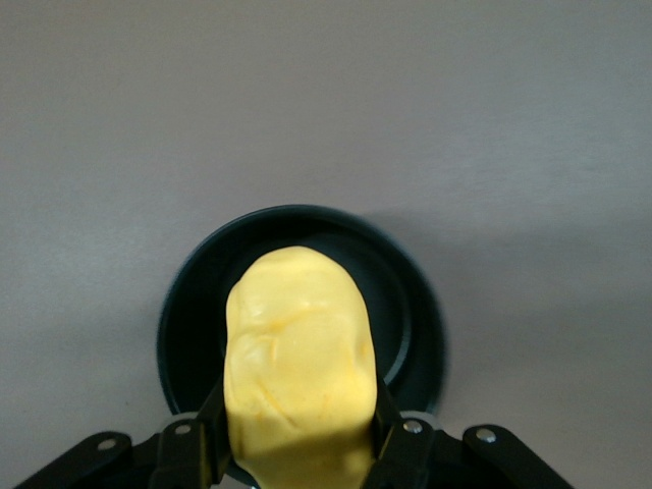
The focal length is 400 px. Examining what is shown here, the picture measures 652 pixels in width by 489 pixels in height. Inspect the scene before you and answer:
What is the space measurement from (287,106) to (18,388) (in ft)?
1.079

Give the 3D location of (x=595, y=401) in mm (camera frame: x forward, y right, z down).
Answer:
(297, 204, 119)

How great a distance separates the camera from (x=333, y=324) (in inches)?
4.73

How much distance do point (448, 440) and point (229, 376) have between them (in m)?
0.068

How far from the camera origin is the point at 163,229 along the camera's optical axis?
12.68 inches

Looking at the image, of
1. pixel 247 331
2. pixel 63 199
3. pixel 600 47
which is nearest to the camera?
pixel 247 331

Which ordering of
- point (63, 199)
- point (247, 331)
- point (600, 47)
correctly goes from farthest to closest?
point (63, 199) → point (600, 47) → point (247, 331)

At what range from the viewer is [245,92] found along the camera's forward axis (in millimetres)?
316

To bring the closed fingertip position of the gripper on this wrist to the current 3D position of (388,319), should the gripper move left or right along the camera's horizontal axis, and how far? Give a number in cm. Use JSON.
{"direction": "right", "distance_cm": 5.8}

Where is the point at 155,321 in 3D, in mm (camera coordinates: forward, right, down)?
(324, -143, 62)

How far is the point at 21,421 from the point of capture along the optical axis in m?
0.333

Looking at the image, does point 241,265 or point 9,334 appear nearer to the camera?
point 241,265

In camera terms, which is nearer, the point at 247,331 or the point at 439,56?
the point at 247,331

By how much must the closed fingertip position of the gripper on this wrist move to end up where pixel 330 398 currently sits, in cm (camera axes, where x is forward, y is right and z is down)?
(-4.9, 1.1, -1.5)

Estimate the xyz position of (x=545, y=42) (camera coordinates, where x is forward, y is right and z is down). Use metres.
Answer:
(0.300, 0.167, -0.157)

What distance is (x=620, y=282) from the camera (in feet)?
0.971

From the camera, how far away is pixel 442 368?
0.760ft

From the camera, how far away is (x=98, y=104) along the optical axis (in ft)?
1.068

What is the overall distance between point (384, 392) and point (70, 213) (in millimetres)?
314

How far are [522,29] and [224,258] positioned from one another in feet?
0.935

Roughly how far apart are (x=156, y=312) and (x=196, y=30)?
0.766 ft

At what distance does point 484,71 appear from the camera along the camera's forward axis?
303 mm

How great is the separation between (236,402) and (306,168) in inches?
8.82

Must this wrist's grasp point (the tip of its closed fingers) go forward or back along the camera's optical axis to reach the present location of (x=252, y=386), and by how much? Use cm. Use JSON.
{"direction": "back", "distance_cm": 4.8}

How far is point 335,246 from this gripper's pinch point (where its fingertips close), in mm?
157

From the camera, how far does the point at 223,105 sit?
1.042 ft
